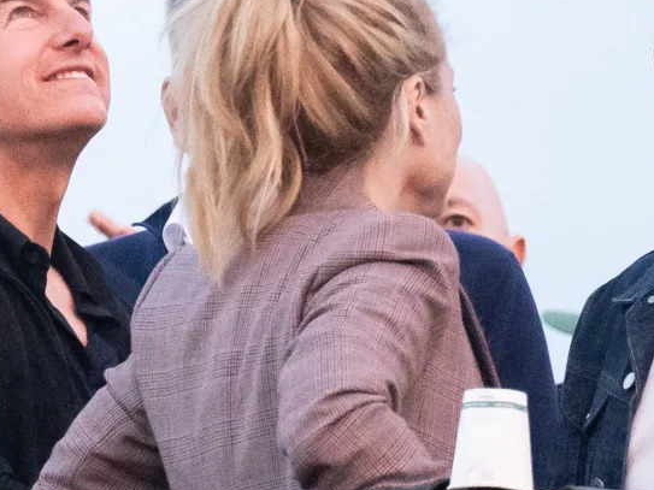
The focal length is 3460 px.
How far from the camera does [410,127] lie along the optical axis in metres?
5.79

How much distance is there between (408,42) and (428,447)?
2.44 ft

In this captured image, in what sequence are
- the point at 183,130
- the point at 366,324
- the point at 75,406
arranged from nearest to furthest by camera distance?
the point at 366,324, the point at 183,130, the point at 75,406

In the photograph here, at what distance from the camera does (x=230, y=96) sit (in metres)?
5.35

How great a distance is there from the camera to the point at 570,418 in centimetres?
828

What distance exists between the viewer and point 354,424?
4.44 metres

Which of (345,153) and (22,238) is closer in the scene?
(345,153)

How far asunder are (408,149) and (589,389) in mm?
2532

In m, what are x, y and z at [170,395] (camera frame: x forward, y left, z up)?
(5.28, 0.24, -0.23)

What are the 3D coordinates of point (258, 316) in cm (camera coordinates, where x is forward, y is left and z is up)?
(510, 10, -10)

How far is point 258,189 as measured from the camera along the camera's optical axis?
533 centimetres

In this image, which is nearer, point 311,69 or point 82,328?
point 311,69

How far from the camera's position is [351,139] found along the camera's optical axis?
17.6 feet

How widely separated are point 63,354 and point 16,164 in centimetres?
96

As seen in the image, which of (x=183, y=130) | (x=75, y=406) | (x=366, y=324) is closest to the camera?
(x=366, y=324)

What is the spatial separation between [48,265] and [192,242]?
2.13 metres

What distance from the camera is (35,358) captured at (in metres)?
7.01

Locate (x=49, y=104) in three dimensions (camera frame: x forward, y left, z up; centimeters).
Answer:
(815, 65, 33)

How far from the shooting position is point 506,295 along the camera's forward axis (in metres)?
7.21

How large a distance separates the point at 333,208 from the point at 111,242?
172 inches

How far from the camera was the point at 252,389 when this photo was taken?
502 cm

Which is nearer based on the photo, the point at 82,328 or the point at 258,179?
the point at 258,179

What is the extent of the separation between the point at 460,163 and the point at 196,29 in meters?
6.17
